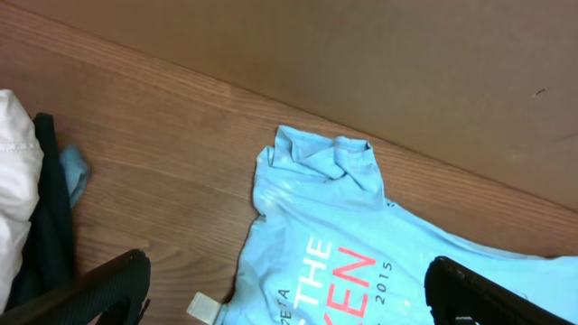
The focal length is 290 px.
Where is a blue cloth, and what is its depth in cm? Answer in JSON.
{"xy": [75, 166], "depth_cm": 33.3}
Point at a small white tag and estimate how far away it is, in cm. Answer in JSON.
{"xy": [203, 308], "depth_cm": 36.2}
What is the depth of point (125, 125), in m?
0.407
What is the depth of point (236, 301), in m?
0.372
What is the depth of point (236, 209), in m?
0.406
